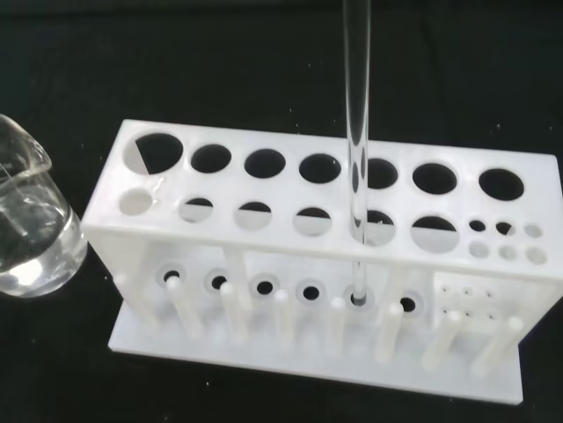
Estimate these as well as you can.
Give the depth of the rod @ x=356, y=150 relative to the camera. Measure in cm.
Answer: 20.6 cm
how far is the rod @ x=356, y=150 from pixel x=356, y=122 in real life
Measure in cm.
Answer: 1.6 cm
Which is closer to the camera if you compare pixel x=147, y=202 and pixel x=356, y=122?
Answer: pixel x=356, y=122
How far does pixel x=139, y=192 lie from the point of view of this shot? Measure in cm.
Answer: 26.7 cm
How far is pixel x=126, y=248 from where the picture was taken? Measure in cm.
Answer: 29.5 cm
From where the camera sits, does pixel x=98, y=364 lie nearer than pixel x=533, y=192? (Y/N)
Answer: N
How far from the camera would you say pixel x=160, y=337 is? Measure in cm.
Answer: 31.1 cm
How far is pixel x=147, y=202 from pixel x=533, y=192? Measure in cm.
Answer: 18.7 cm
